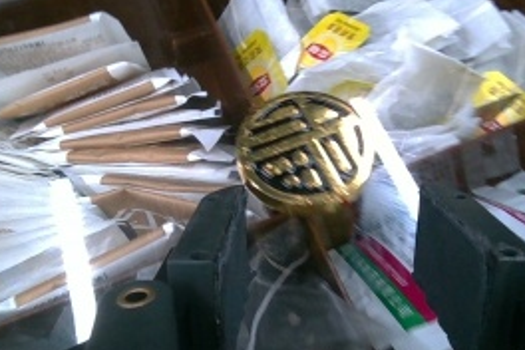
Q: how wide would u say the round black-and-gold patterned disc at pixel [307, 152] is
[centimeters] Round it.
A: ~4 centimeters
